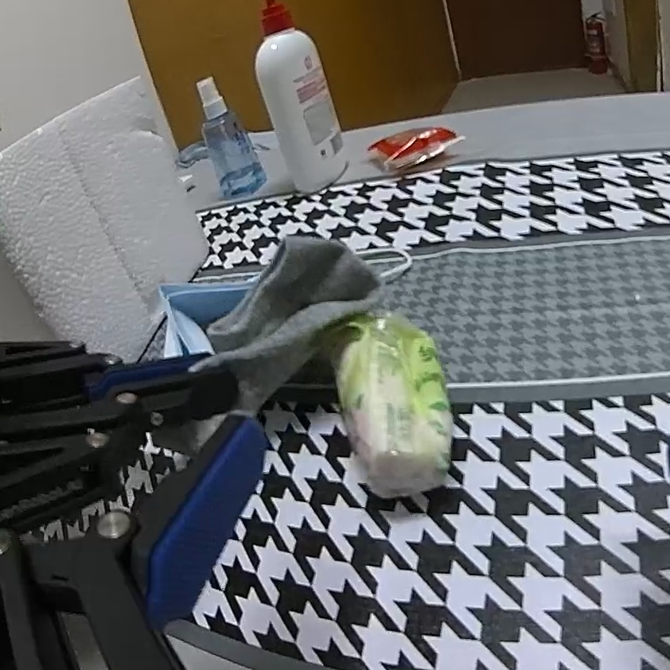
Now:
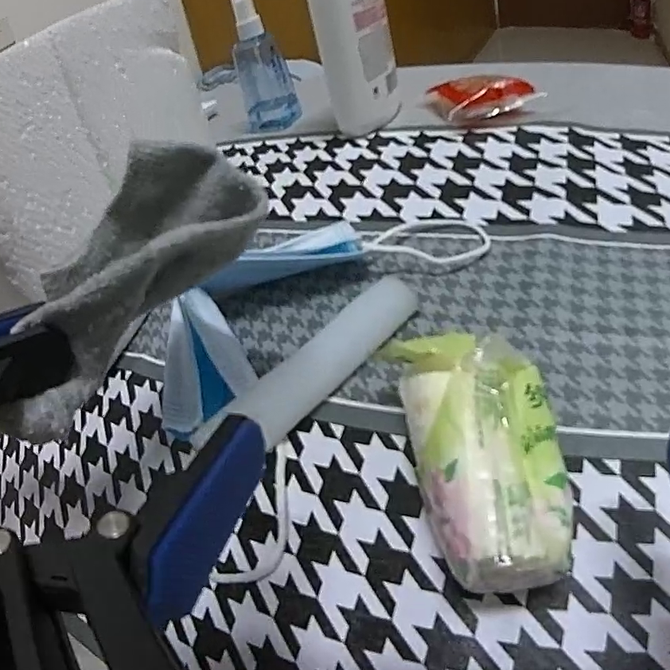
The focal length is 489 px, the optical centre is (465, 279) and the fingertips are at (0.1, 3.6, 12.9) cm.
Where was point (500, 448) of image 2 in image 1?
[395, 385]
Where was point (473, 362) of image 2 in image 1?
[377, 330]
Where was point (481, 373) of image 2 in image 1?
[383, 337]
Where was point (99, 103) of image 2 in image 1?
[99, 177]
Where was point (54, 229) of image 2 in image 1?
[70, 275]
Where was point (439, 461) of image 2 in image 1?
[352, 398]
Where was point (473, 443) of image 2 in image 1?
[374, 381]
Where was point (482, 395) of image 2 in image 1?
[384, 352]
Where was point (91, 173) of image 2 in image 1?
[97, 233]
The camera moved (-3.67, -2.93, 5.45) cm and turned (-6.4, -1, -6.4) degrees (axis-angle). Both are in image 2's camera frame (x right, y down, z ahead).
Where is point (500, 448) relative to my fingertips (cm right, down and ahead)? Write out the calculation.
Same point in image 1: (395, 385)
Lens distortion: small
Without the rotation = (395, 385) rotated by (6.4, 1, 6.4) degrees = (397, 321)
Shift in y = 321 − 448 = -127 px
Pixels from centre = 321 − 279 = 42 px
Depth = (focal length × move down − pixels from centre × move ahead) / shift = (489 × (-2.93) − 42 × 5.45) / (-127) = (-1432.77 − 228.9) / (-127) = -1661.67 / (-127) = 13.1 cm
Right of the camera ≈ 1.0 cm
Down from the camera ≈ 4.7 cm
From the fingertips = (right, down, depth) − fingertips = (1.0, 4.7, 13.1) − (0.1, 3.6, 12.9) = (0.9, 1.1, 0.2) cm
Is that point where the fingertips would close? maybe
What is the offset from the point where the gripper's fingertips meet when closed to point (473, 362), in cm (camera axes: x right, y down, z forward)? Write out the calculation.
Same point in image 1: (377, 330)
Lens distortion: small
Without the rotation = (377, 330) rotated by (6.4, 1, 6.4) degrees = (384, 266)
Shift in y = 266 − 362 = -96 px
Pixels from centre = 266 − 279 = -13 px
Depth = (focal length × move down − pixels from centre × move ahead) / shift = (489 × (-2.93) − (-13) × 5.45) / (-96) = (-1432.77 − (-70.85)) / (-96) = -1361.92 / (-96) = 14.2 cm
Right of the camera = (x − centre x) × depth / focal length = (473 − 465) × 14.2 / 489 = 0.2 cm
Down from the camera = (y − centre y) × depth / focal length = (362 − 279) × 14.2 / 489 = 2.4 cm
From the fingertips = (right, down, depth) − fingertips = (0.2, 2.4, 14.2) − (0.1, 3.6, 12.9) = (0.1, -1.2, 1.3) cm
Is that point where the fingertips would close? no
